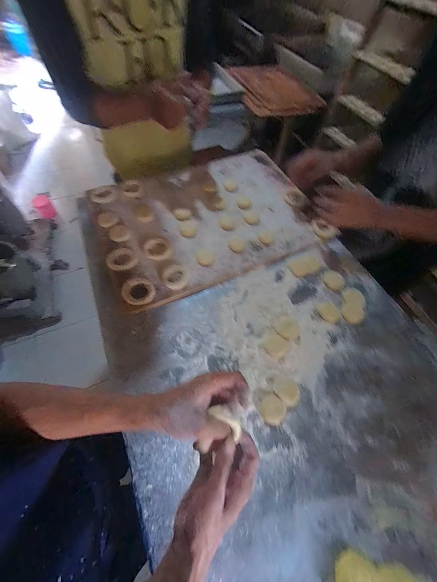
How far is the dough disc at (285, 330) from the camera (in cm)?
48.3
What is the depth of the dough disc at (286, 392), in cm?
42.3
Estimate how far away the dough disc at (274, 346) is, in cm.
45.8
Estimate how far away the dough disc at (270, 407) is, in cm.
40.4
